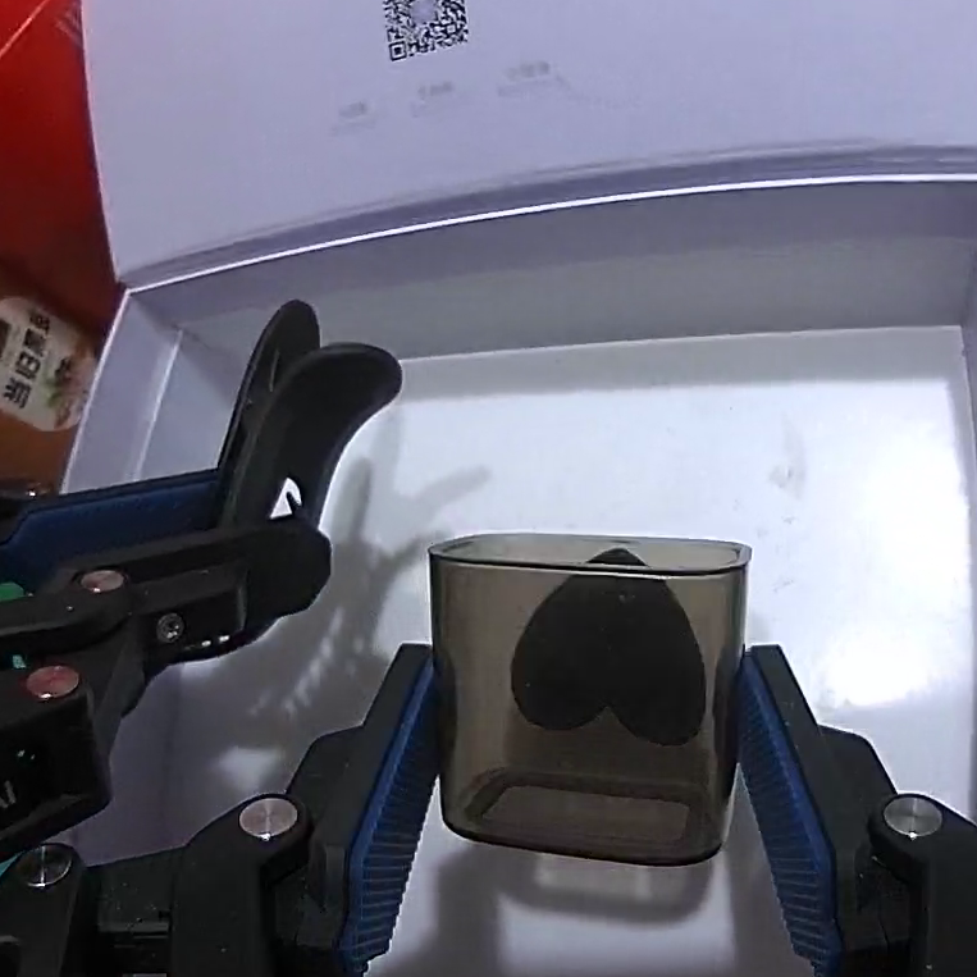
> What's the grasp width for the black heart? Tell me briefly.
About 25 mm.
